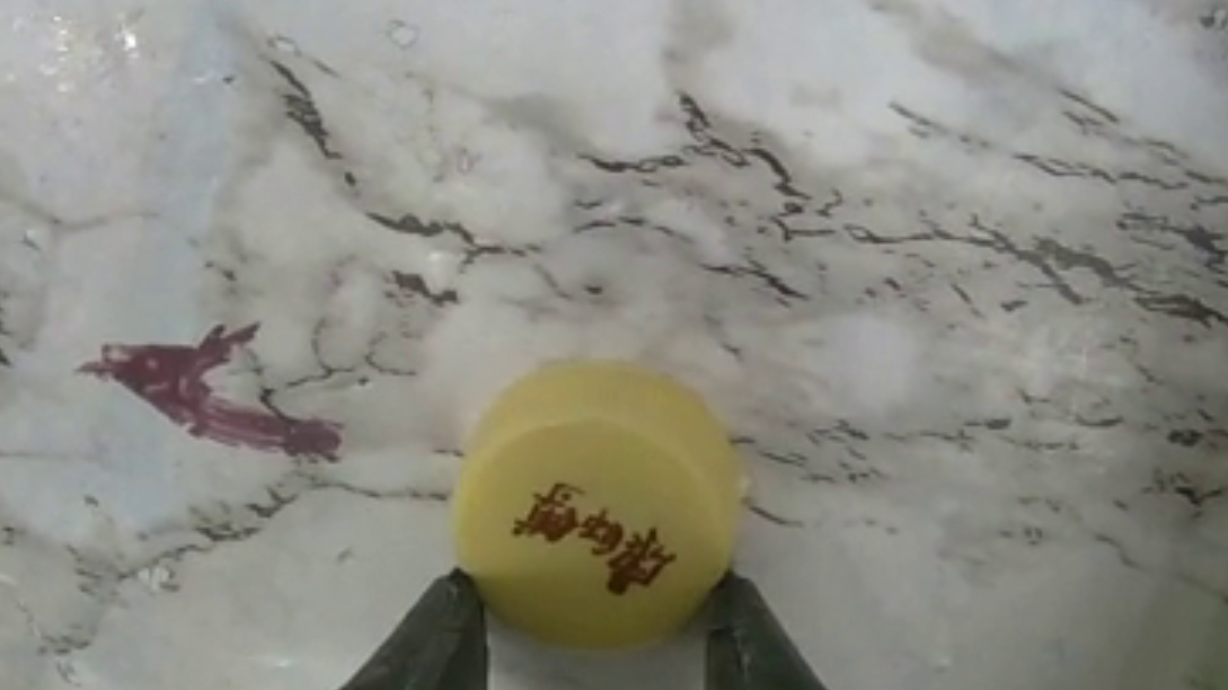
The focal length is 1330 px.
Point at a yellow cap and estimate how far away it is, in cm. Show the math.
Position in the image: (600, 488)
Endpoints: (570, 643), (625, 367)
Apparent size = √((625 − 570)² + (643 − 367)²) = 281 px
True size ≈ 3.0 cm
Distance from the camera = focal length × true size ÷ apparent size = 1330 × 3.0 ÷ 281 = 14.2 cm
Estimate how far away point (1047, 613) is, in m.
0.150
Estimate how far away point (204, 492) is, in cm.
15.1
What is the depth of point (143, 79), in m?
0.131
